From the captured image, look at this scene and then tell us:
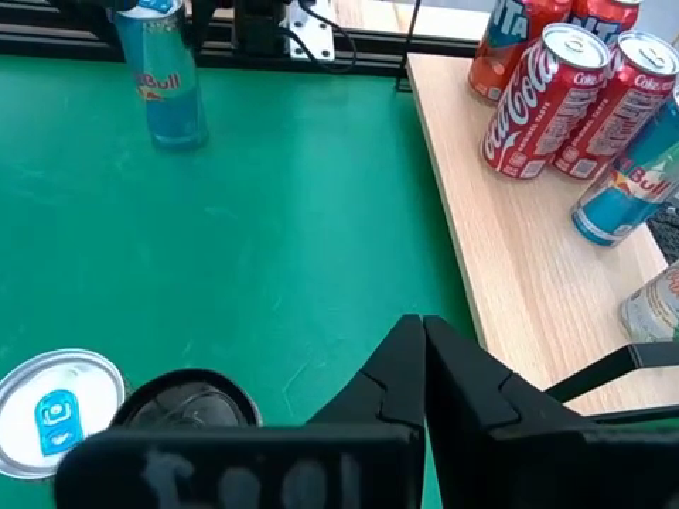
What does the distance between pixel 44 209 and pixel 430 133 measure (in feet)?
1.14

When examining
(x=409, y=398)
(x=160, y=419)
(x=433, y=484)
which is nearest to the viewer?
(x=409, y=398)

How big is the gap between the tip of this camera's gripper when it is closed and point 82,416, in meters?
0.16

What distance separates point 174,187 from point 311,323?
0.18 m

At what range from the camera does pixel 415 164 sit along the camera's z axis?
1.594 feet

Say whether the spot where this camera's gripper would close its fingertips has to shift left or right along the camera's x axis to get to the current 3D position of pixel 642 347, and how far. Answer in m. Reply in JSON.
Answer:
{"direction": "right", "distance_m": 0.112}

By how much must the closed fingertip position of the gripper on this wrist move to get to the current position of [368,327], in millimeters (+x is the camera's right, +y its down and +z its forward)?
(5, 41, 272)

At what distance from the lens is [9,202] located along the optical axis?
0.40 meters

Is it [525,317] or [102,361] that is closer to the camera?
[102,361]

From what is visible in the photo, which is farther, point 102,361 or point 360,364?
point 360,364

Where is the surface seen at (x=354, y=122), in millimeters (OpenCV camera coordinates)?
(18, -146, 508)

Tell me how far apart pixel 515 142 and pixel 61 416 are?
0.36m

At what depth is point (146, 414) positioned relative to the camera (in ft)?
0.59

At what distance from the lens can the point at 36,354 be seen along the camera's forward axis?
1.117 ft

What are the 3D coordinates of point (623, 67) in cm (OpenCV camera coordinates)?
(22.2, -14.7, 33.9)

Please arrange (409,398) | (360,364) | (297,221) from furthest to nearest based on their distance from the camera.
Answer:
(297,221) > (360,364) > (409,398)

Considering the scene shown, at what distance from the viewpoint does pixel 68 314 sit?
35.8cm

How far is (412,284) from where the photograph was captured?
0.41 metres

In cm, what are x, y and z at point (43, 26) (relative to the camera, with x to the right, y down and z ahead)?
(-31.3, -24.2, 51.2)

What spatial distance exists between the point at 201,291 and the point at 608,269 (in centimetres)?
34.6

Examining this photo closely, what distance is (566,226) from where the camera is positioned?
1.312ft

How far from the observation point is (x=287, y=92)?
51.8 cm

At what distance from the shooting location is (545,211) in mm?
406

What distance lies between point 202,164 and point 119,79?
0.479ft

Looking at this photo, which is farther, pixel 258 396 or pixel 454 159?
pixel 454 159

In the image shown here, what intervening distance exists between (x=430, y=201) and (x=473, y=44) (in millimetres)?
268

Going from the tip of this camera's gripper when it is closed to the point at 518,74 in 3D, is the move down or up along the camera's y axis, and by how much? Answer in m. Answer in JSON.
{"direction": "up", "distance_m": 0.164}
